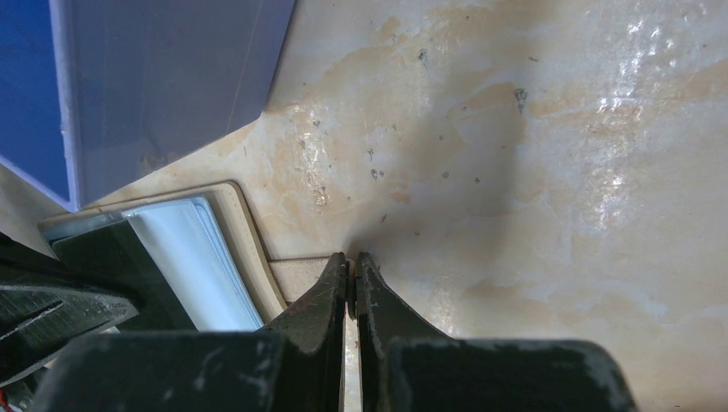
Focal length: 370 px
- How distant is point (464, 94) from the card holder at pixel (300, 279)?
A. 10.7 cm
B. 7.0 cm
- A
- Next, the distance between the blue card at pixel (194, 257) and point (116, 91).
A. 12.3 cm
B. 7.7 cm
- A
- the camera and the card holder at pixel (300, 279) more than 30 cm apart?
A. No
B. Yes
- A
